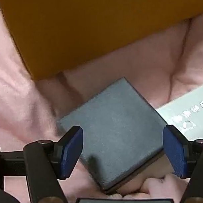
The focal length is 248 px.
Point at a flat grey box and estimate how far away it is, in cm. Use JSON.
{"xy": [120, 133], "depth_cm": 18.5}
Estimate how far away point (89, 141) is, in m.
0.183
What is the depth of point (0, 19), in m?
0.270
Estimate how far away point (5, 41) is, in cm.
24.7
